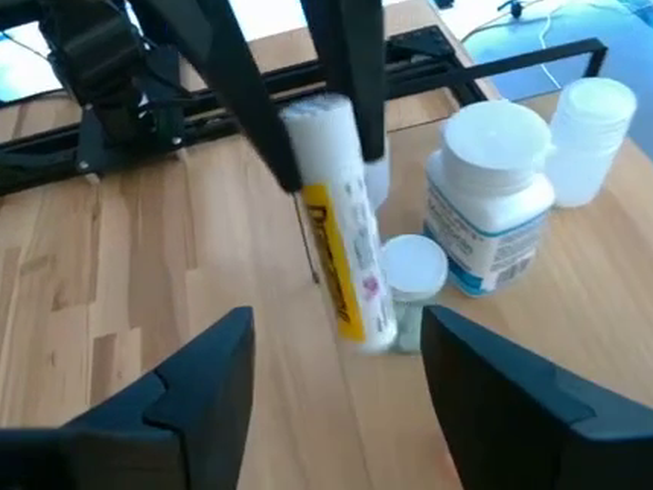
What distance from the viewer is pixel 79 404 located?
390mm

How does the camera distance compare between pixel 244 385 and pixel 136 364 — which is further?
pixel 136 364

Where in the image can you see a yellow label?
(328,235)

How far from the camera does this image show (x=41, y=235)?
505 millimetres

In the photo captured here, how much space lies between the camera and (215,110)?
57.8 centimetres

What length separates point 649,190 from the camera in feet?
0.89

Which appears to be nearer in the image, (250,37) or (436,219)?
(436,219)

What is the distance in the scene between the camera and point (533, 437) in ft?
0.22

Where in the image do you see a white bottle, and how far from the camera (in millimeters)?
[495, 195], 196 millimeters

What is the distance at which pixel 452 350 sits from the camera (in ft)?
0.29

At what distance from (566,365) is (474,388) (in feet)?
0.54

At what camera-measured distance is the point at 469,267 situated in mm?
228

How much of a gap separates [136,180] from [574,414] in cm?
54.1

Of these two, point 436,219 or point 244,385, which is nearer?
point 244,385

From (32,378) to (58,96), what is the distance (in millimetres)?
414

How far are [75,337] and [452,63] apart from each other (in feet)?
1.60

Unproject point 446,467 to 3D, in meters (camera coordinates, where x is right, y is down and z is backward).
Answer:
(0.049, 0.091, -0.203)

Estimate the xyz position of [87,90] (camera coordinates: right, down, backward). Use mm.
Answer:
(-238, -154, -475)

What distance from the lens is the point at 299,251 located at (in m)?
0.46
